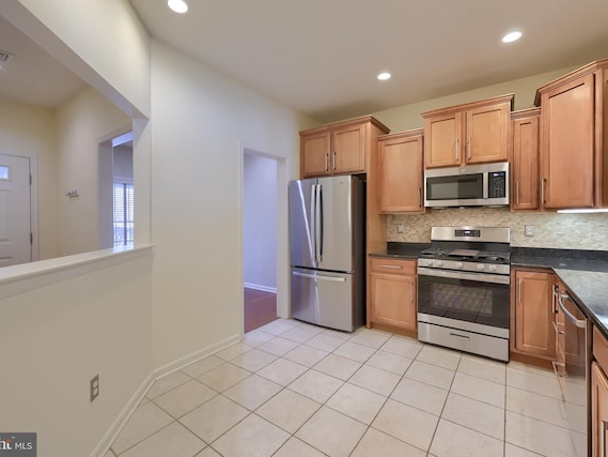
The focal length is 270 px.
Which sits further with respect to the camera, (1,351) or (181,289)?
(181,289)

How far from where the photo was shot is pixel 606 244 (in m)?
2.43

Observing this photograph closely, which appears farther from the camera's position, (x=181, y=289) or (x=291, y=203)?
(x=291, y=203)

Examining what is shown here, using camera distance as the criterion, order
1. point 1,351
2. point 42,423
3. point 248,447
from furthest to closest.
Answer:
point 248,447 > point 42,423 > point 1,351

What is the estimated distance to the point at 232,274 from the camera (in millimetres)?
2867

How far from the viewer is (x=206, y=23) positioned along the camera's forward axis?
2.04 m

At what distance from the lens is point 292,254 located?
11.7ft

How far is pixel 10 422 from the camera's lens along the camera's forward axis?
1029 millimetres

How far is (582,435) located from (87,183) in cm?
445

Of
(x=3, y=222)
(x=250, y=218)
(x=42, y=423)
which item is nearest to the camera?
(x=42, y=423)

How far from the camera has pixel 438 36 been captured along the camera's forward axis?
218 cm

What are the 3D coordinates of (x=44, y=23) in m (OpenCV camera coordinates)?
(-1.06, -0.84, 1.12)

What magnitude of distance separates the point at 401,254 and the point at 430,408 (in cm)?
173

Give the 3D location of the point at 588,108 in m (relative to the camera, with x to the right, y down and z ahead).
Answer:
(2.16, -0.91, 2.08)

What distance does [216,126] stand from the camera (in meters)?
2.69

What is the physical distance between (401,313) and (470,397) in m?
1.09

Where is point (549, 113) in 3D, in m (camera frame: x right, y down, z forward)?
(2.10, -0.98, 2.33)

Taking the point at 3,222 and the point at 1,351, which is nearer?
the point at 1,351

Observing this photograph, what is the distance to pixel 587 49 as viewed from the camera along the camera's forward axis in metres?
2.31

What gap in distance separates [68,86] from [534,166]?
191 inches

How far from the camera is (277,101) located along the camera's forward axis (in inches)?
134

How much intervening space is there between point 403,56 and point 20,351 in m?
3.18

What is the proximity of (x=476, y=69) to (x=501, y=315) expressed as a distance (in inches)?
91.9
